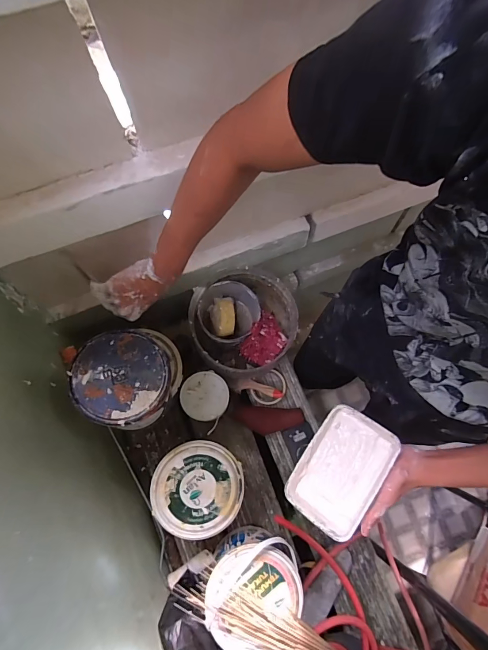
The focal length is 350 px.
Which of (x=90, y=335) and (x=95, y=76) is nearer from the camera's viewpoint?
(x=95, y=76)

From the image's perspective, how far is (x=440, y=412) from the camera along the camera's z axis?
46.7cm

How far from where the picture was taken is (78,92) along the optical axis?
407 millimetres

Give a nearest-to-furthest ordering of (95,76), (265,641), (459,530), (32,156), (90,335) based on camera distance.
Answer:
(95,76) < (32,156) < (265,641) < (90,335) < (459,530)

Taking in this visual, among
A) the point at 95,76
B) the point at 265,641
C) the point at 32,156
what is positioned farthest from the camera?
the point at 265,641

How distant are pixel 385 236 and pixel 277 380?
1.836 feet

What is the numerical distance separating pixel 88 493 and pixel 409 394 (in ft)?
1.873

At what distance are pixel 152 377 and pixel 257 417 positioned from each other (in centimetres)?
39.1

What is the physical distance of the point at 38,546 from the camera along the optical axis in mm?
457

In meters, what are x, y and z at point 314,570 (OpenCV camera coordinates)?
(0.167, 0.582, 0.793)

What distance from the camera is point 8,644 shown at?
0.358m

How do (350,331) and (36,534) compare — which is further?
(350,331)

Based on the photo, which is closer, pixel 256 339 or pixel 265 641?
pixel 265 641

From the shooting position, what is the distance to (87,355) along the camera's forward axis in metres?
0.585

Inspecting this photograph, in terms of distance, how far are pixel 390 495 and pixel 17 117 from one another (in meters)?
0.654

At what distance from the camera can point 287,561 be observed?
67.4 centimetres

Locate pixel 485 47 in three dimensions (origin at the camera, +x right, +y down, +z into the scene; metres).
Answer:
(0.112, -0.127, 0.162)

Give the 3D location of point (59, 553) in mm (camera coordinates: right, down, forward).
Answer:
(-258, 322, 494)

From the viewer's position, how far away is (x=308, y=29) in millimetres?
435

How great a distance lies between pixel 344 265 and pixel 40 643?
3.474 ft

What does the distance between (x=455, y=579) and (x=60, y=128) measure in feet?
4.013

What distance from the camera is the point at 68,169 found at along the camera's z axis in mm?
488

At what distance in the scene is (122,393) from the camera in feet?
1.880
